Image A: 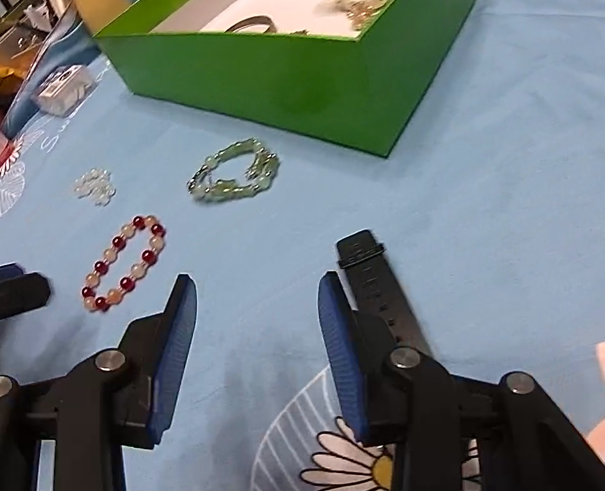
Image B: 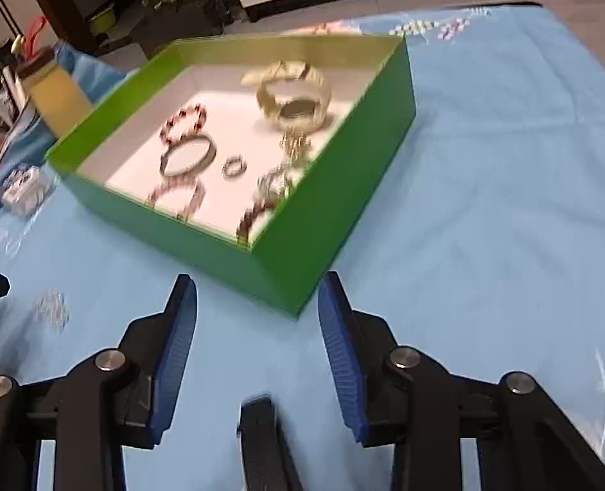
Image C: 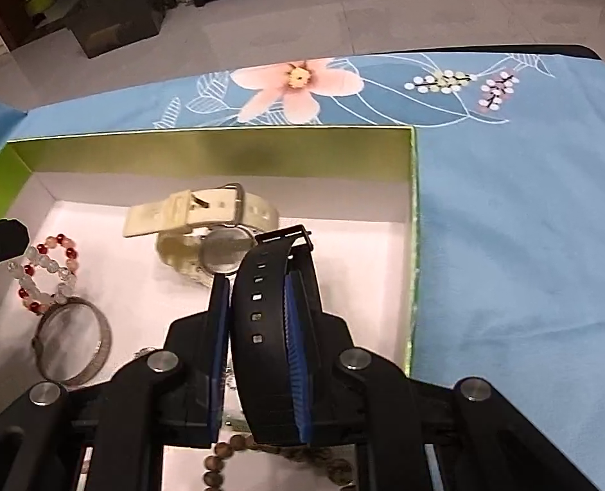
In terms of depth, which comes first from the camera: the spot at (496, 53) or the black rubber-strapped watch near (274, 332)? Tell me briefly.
The black rubber-strapped watch near (274, 332), it seems.
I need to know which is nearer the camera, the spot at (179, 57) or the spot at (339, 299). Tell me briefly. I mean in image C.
It's the spot at (339, 299).
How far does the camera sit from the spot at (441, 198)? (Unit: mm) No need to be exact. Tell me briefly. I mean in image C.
Depth: 227 mm.
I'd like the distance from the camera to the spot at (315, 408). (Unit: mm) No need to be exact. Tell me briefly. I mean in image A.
Maybe 151 mm.
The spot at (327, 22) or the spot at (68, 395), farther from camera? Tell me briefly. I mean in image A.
Probably the spot at (327, 22).
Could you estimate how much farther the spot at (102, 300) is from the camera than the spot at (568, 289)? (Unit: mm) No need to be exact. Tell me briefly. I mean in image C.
It's 42 mm deeper.
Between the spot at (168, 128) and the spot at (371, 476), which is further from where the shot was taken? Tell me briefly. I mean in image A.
The farther one is the spot at (168, 128).
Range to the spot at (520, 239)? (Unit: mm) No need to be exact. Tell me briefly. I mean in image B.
Depth: 218 mm.
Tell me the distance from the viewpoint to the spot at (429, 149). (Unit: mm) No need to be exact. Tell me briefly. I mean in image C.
249 mm, roughly.
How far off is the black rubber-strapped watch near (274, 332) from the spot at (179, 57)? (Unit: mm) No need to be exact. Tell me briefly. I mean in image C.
Straight line: 1371 mm.
